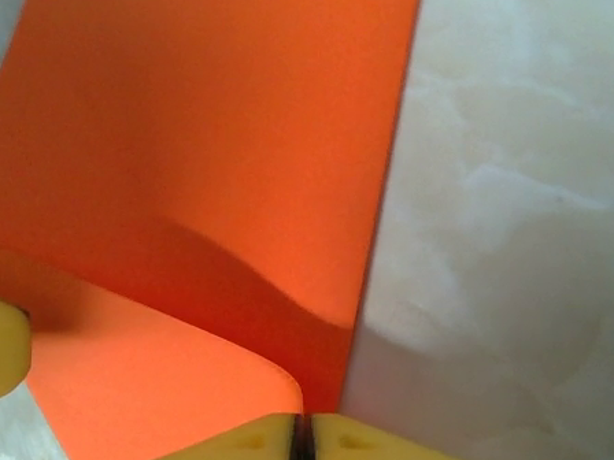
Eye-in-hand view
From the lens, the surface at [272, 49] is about 10.8 cm away.
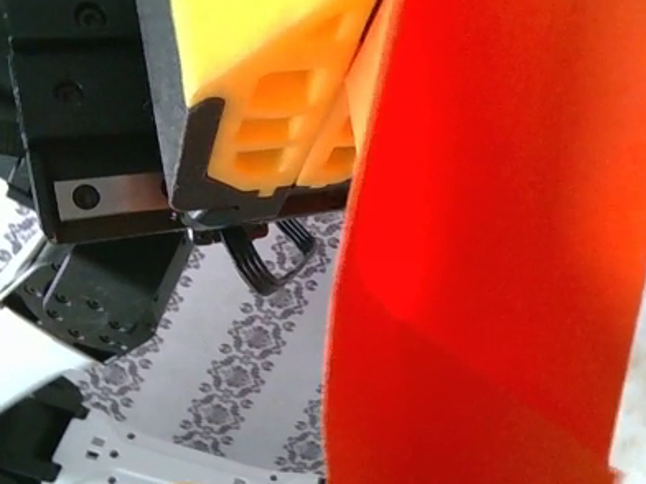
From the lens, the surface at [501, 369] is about 6.1 cm away.
